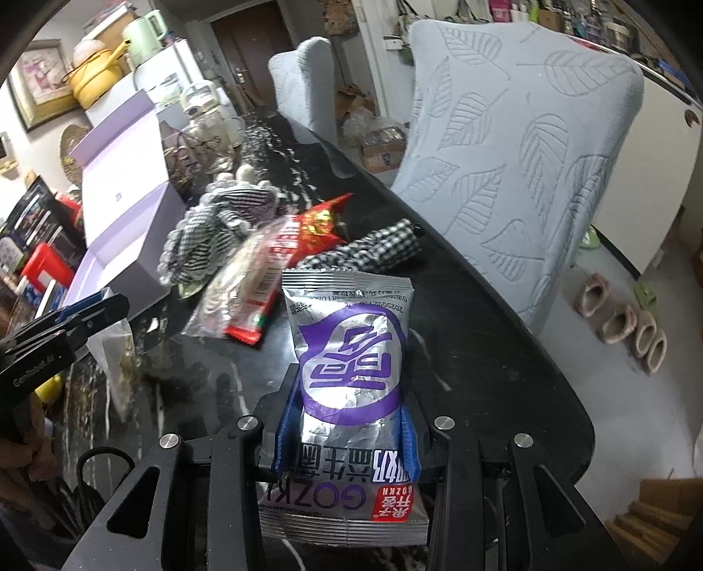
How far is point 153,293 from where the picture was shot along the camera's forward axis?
0.794ft

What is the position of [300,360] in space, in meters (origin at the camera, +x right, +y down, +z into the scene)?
(-0.019, 0.026, 0.110)

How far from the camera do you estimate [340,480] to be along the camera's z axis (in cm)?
7.7

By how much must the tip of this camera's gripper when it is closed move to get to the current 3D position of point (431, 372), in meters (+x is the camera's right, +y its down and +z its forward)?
(0.048, 0.006, 0.018)

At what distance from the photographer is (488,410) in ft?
0.411

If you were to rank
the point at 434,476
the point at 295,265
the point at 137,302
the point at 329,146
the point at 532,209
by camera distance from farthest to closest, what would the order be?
the point at 329,146 > the point at 532,209 > the point at 137,302 > the point at 295,265 > the point at 434,476

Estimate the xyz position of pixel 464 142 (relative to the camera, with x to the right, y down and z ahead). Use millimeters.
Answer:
(199, -266, 369)

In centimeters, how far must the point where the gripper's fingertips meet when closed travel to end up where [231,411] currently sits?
9.3

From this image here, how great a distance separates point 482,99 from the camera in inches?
12.01

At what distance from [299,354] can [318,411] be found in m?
0.029

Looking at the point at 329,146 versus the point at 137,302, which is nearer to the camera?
the point at 137,302

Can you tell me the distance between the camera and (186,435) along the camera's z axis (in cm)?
15.4

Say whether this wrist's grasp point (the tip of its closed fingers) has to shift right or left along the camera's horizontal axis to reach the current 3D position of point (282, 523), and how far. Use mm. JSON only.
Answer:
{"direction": "left", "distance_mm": 23}

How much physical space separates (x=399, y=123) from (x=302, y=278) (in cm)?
199.3

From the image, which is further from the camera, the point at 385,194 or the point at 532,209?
the point at 532,209

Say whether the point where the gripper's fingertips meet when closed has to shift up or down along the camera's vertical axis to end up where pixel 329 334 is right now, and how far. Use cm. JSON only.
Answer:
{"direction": "up", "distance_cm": 2.2}

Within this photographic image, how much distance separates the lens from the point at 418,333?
0.538 feet

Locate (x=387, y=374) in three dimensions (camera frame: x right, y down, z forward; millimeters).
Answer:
(15, 28, 97)

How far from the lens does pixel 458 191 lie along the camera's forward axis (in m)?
0.411

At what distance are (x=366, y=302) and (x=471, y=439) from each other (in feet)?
0.234

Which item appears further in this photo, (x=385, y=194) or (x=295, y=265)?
(x=385, y=194)

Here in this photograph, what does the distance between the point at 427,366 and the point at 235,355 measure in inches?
5.31

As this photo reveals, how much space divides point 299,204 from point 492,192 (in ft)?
0.967

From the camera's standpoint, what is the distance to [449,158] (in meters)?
0.410

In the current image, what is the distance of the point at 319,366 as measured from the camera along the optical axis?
0.104 m

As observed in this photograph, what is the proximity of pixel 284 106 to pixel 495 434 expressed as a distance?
94.9cm

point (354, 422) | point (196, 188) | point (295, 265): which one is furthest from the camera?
point (196, 188)
